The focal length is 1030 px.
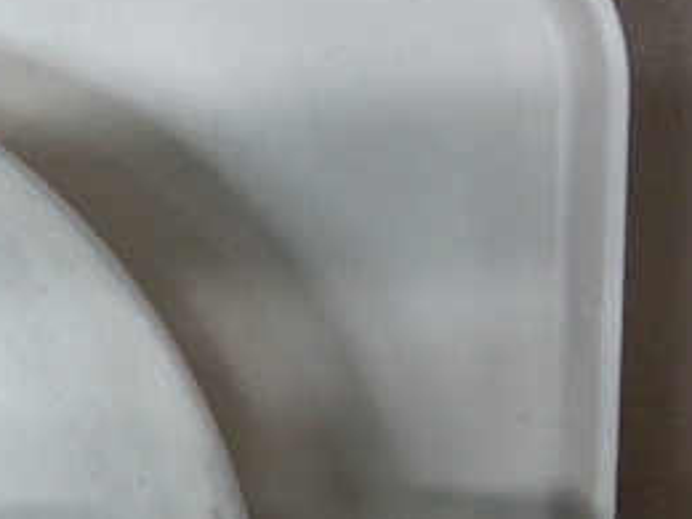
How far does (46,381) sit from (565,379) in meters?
0.09

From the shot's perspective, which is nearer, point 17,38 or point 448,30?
point 448,30

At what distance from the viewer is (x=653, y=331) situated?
16.0 centimetres

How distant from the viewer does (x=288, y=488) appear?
17.6 cm

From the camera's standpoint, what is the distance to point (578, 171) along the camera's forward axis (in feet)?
0.51

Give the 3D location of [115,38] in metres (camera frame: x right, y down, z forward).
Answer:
(-0.040, -0.038, 0.175)

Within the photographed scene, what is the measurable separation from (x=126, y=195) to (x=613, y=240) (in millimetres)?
82

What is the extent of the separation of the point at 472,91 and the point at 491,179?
0.01m

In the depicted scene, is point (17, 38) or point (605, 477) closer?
point (605, 477)

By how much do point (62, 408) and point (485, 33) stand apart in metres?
0.10

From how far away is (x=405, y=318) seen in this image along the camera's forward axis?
16.7 cm

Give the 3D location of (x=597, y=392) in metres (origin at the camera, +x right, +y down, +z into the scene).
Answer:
(0.037, 0.020, 0.155)

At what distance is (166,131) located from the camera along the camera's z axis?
175 millimetres

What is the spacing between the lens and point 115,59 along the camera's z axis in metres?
0.17

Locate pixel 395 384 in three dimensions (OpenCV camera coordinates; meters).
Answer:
(0.008, 0.020, 0.169)

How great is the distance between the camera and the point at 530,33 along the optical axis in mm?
155

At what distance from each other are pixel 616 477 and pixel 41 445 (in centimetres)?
9.9

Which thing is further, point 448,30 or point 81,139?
point 81,139

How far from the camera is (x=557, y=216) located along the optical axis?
15.8 centimetres

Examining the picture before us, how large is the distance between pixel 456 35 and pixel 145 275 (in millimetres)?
67

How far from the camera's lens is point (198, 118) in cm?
17.3
